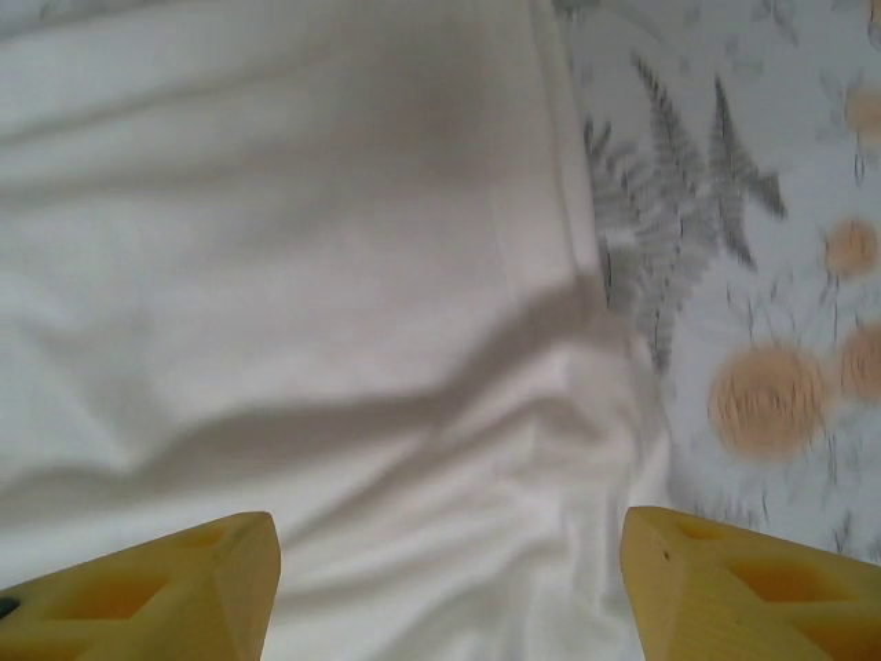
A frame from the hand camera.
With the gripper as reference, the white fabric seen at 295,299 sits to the left.
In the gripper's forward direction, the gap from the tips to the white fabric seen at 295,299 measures 0.086 m.
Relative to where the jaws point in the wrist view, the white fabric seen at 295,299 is 0.010 m up.
